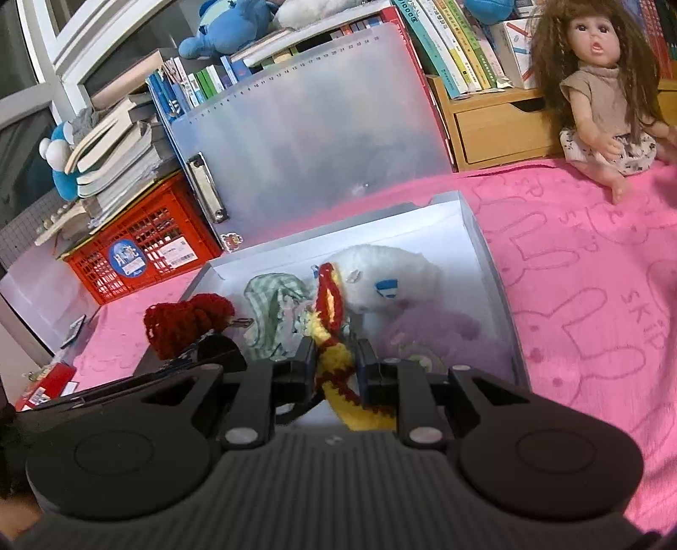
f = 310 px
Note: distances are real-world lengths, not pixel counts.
Query: Tell me how far it is between the point at 271,114 and the point at 87,138.
Result: Approx. 29.7 cm
Query: is the camera less than 30 cm away from the point at 257,234
Reply YES or NO.
Result: NO
Query: Could you estimate how far the point at 190,30 is from the camera?
Result: Approx. 50.4 cm
Query: What's the depth to the point at 119,315?
Result: Approx. 45.5 cm
Query: Distance of the point at 495,401 from the lens?
Result: Approx. 7.1 cm
Query: Along the viewing direction, how far away is the point at 271,114?
Result: Approx. 35.1 cm
